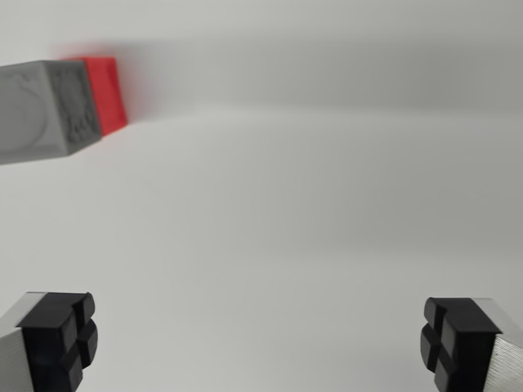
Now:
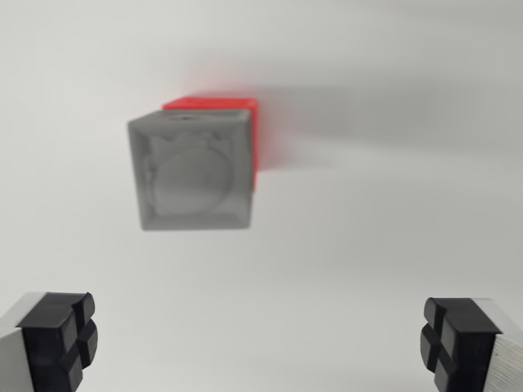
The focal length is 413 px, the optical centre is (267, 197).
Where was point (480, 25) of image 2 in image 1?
out of view
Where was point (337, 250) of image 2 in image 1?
[214, 189]
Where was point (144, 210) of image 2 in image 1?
out of view
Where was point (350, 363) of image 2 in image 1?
[246, 292]
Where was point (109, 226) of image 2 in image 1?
[9, 187]
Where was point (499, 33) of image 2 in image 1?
out of view
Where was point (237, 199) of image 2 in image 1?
[54, 133]
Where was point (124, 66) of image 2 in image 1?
out of view
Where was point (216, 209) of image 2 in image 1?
[39, 142]
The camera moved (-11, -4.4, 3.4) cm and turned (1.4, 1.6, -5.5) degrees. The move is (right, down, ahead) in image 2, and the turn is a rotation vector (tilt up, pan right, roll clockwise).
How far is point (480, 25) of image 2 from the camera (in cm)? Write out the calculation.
In image 1: out of view, so can't triangulate
Depth by eye ≈ 27.4 cm
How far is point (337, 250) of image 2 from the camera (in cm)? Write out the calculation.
In image 1: (214, 189)
Lens distortion: small
With the camera's turn undone = (214, 189) rotated by (-1.4, -1.6, 5.5) degrees = (203, 193)
Parallax in x = 203 - 337 = -134 px
Pixels from centre = 203 - 267 = -64 px
Depth = (focal length · move right - pixels from centre · move ahead) / parallax = (413 · (-11) - (-64) · 3.4) / (-134) = (-4543 - (-217.6)) / (-134) = -4325.4 / (-134) = 32.3 cm
